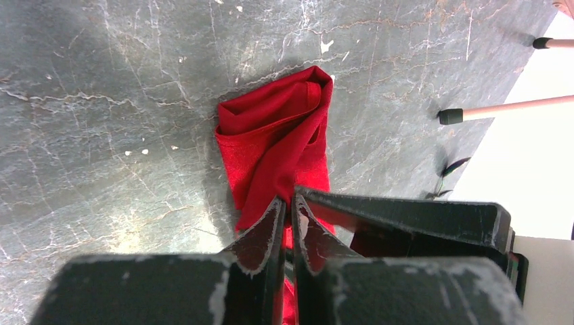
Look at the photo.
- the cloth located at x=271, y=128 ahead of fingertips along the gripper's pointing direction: 0.042 m
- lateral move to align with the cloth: Left 0.009 m
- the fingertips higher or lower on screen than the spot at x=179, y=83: Lower
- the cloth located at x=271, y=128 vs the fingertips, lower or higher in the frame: Higher
